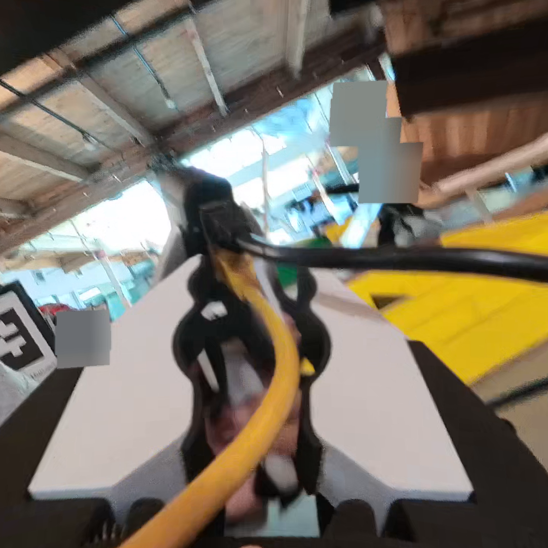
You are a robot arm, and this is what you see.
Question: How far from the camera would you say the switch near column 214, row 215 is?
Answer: 15.0cm.

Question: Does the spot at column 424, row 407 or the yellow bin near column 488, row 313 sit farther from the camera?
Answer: The yellow bin near column 488, row 313.

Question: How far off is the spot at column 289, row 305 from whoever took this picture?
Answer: 18.8cm.

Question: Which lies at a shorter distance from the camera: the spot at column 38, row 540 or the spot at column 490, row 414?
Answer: The spot at column 38, row 540.

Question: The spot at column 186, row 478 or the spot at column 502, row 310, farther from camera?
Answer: The spot at column 502, row 310.

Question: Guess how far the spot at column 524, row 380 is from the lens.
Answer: 34.6cm.

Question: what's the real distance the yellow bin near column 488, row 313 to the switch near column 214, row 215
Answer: 32.0cm.

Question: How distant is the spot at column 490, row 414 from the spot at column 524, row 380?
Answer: 32.7cm.

